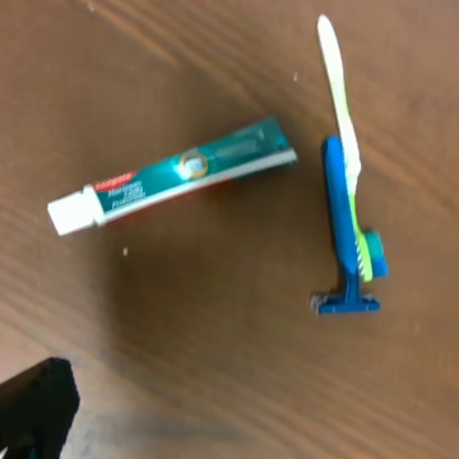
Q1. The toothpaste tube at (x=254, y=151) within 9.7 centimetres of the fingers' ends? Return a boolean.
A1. false

